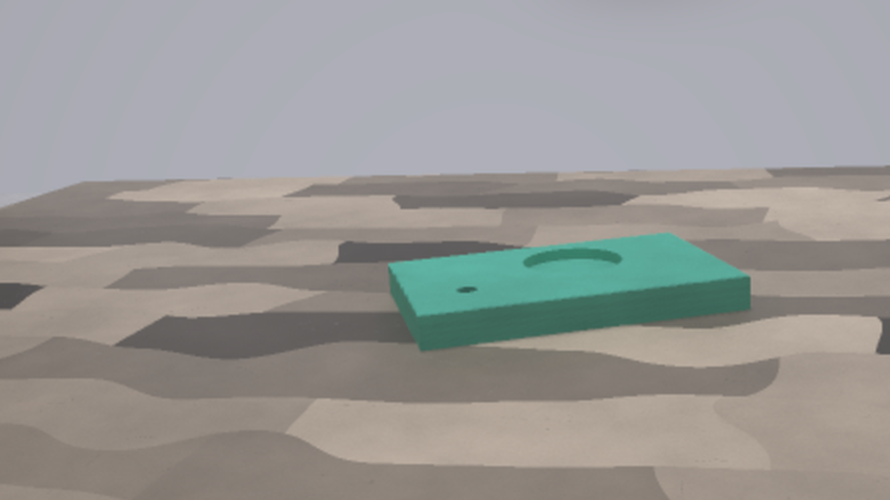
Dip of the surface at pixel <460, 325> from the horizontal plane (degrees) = 90°
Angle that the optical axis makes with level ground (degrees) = 13°
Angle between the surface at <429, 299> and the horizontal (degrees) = 0°
